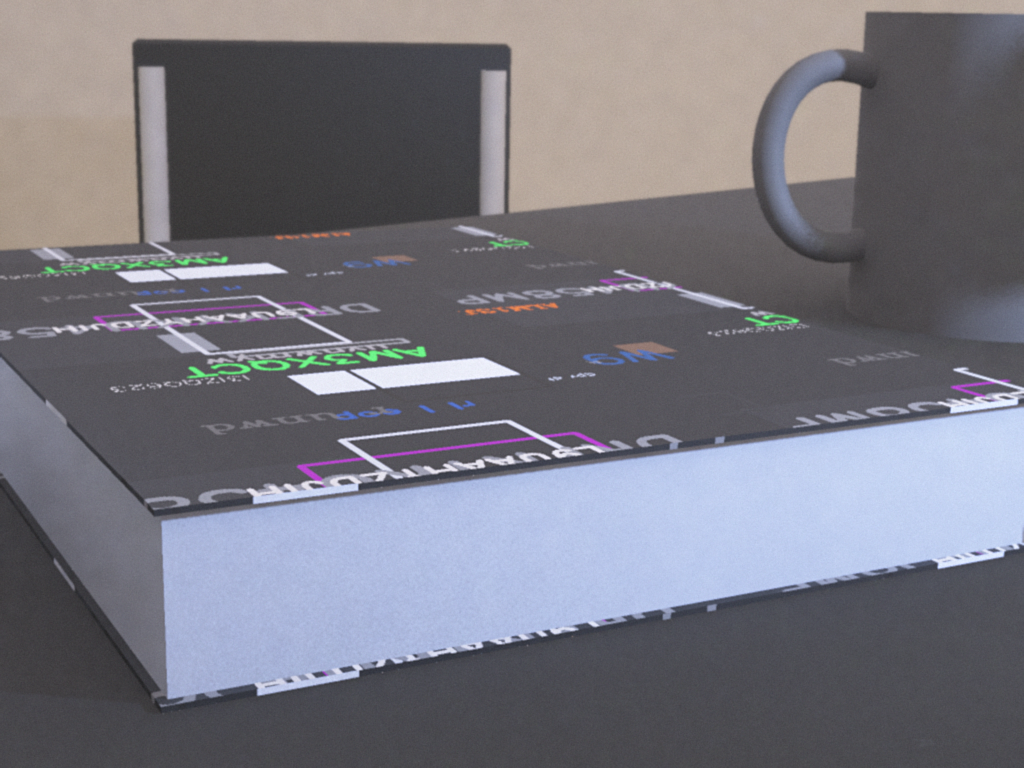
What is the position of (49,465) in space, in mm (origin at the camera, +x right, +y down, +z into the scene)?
(-81, 14, 281)

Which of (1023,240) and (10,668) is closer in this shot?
(10,668)

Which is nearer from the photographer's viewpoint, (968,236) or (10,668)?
(10,668)

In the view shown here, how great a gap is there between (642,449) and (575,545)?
0.018 meters

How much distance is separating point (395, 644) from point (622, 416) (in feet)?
0.184

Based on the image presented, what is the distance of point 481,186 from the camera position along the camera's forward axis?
1.850 metres

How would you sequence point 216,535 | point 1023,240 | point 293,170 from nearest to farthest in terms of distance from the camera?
point 216,535
point 1023,240
point 293,170

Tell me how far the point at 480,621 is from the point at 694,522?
39 mm

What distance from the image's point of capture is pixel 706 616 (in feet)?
0.847

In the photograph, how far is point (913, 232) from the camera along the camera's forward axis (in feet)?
1.592

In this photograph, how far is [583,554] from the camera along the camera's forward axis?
249 mm

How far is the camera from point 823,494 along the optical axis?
0.269 metres

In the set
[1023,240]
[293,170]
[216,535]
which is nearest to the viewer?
[216,535]

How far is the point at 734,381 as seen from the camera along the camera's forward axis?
292 millimetres

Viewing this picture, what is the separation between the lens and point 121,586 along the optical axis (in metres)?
0.240

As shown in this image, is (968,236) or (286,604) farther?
(968,236)

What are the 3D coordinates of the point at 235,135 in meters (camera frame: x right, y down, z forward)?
(-0.309, -0.278, 1.802)

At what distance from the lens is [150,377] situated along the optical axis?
28.7cm

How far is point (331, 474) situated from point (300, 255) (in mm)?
207

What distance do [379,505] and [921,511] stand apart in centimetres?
10.3

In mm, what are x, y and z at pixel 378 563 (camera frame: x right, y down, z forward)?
(-19, 26, 232)

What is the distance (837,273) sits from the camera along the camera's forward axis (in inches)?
23.56
